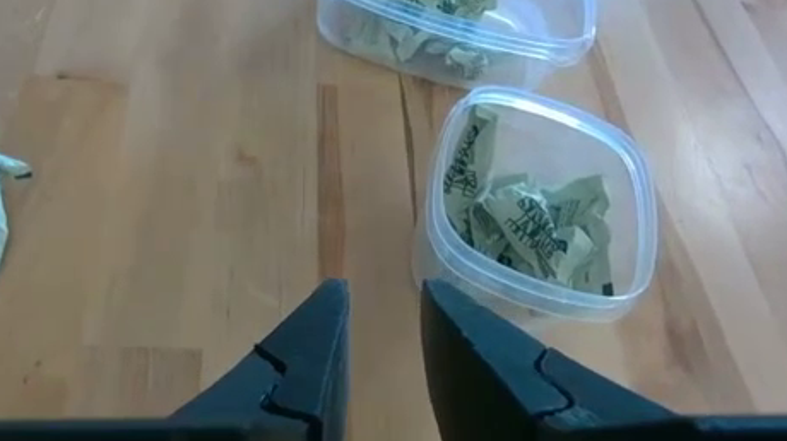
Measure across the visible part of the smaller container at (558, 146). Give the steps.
Real size ≈ 8.6 cm
Edges: (428, 186), (655, 243)
Size in pixels = √((655 − 428)² + (243 − 186)²) = 234 px
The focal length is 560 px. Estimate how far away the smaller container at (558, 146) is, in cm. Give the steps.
Distance = focal length × real size ÷ size in pixels = 560 × 8.6 ÷ 234 = 20.6 cm
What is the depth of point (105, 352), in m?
0.199
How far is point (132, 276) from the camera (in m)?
0.214
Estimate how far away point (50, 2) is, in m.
0.272
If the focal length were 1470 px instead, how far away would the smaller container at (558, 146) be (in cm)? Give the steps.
Distance = focal length × real size ÷ size in pixels = 1470 × 8.6 ÷ 234 = 54.0 cm
